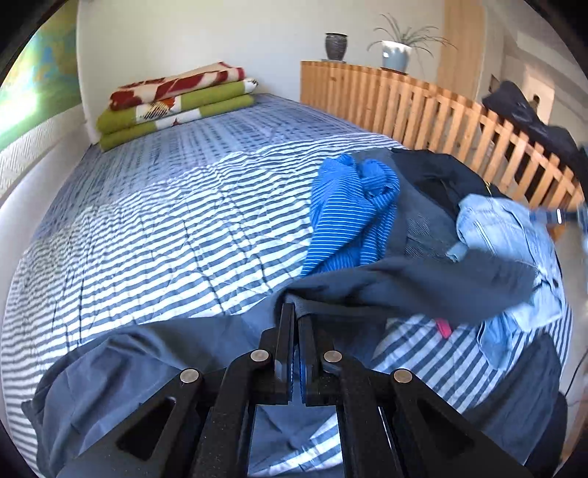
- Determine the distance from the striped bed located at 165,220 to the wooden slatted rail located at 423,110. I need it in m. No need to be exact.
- 0.81m
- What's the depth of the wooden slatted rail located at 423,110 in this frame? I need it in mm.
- 561mm
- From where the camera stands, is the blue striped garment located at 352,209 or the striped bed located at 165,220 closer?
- The blue striped garment
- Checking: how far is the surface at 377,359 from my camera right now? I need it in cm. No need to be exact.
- 23cm
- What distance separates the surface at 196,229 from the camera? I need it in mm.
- 371mm
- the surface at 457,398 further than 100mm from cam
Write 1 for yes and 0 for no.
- 1
